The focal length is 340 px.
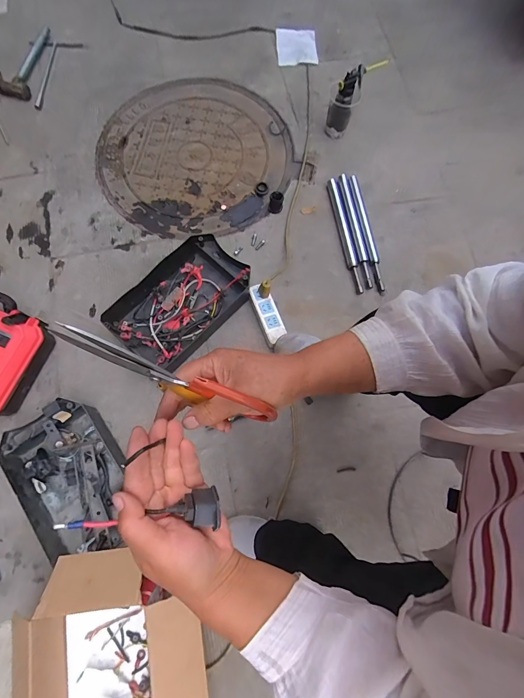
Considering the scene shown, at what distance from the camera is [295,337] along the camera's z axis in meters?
0.84

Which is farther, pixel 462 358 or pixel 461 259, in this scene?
pixel 461 259

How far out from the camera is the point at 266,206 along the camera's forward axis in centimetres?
101.8

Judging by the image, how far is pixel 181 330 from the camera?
878 millimetres

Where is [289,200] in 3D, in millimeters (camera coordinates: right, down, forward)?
(81, -442, 1021)

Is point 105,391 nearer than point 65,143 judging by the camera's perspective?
Yes

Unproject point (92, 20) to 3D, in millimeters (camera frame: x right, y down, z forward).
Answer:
(-613, -1181, 1241)

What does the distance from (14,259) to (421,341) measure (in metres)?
1.10

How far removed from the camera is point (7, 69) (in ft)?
3.74

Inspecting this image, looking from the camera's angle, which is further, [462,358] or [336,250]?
[336,250]

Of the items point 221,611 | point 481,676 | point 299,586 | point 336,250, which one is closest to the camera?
point 481,676

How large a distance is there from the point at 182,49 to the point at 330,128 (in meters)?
0.55

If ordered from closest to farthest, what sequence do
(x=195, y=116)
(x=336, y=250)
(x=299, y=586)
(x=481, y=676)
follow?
(x=481, y=676) < (x=299, y=586) < (x=336, y=250) < (x=195, y=116)

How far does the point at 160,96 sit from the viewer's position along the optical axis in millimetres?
1132

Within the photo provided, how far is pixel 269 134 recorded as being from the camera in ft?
3.65

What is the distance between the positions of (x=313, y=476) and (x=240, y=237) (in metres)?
0.69

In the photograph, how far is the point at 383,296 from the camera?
0.96m

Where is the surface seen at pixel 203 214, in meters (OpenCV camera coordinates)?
(-0.176, -0.400, 1.013)

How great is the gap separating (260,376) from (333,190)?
3.047 ft

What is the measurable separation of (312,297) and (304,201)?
12.25 inches

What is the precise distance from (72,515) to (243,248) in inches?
31.85

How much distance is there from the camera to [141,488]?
0.27 meters

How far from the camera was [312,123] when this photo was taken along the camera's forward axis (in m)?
1.13
